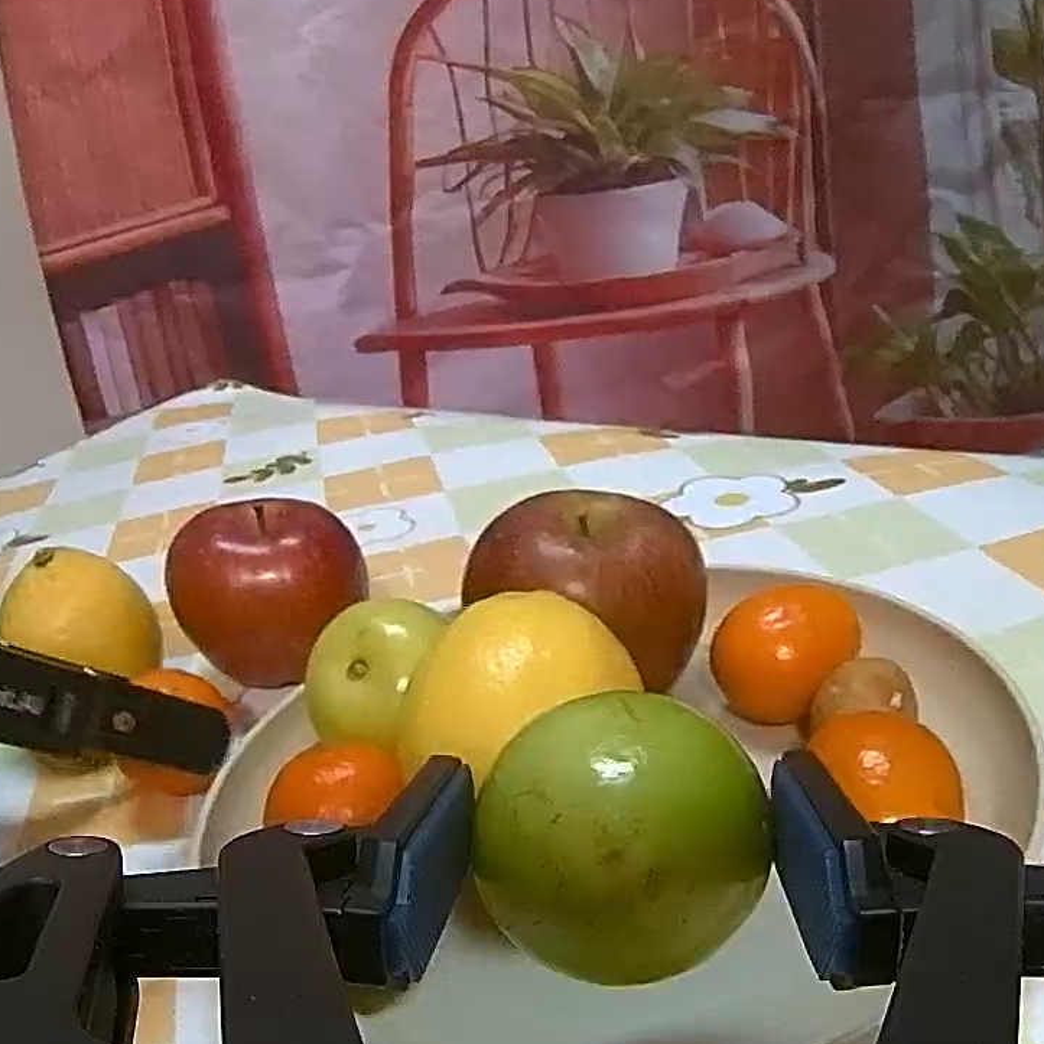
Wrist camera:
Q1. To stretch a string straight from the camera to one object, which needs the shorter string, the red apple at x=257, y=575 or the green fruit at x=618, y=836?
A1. the green fruit

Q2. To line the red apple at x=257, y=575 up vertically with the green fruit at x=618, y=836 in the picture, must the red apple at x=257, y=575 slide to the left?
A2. no

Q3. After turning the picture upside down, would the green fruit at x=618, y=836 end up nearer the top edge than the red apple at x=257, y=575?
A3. yes

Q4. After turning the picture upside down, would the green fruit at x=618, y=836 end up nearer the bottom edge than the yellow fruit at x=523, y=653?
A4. no

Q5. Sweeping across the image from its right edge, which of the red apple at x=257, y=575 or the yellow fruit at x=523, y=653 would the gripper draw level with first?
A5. the yellow fruit

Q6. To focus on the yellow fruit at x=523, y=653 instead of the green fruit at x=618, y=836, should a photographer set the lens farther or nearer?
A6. farther

